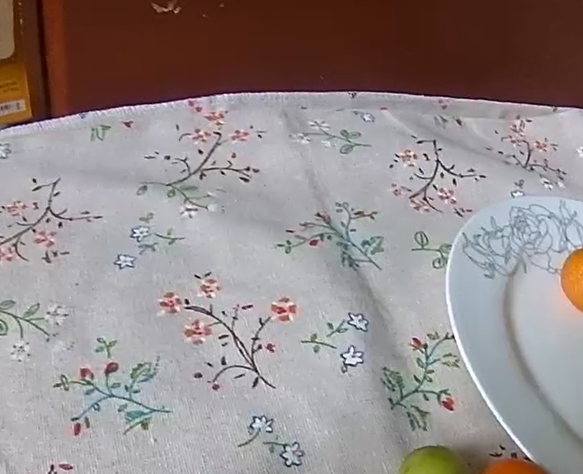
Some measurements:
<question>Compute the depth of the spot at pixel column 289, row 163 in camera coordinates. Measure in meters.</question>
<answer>It's about 0.31 m away.</answer>
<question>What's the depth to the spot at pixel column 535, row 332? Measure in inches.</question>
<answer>The camera is 10 in from the spot at pixel column 535, row 332.</answer>
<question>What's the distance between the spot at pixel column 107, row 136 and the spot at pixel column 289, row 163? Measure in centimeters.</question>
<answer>It comes to 9 cm.</answer>
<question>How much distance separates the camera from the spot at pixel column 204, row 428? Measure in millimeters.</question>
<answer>I'd estimate 201 mm.</answer>
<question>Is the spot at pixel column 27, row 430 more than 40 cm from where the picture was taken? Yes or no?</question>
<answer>no</answer>
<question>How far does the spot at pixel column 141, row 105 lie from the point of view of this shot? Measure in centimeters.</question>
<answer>Roughly 33 cm from the viewpoint.</answer>
